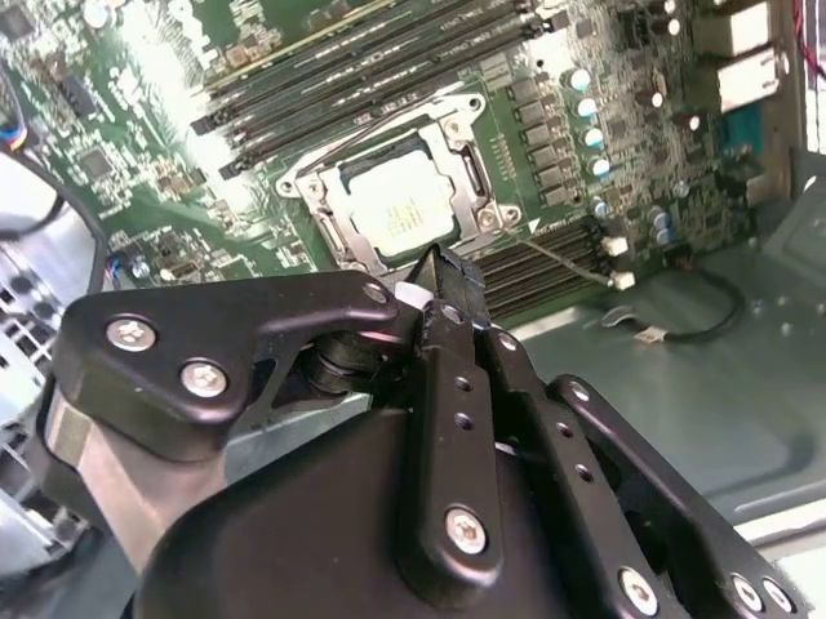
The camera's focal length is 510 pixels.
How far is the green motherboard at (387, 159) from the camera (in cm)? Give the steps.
Actual size ≈ 32.9 cm
Edges: (40, 159), (744, 159)
Apparent size = 744 - 40 = 704 px
Distance from the camera = focal length * actual size / apparent size = 510 * 32.9 / 704 = 23.8 cm
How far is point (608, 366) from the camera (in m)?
0.241
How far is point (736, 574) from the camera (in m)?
0.083
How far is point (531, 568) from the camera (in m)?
0.072
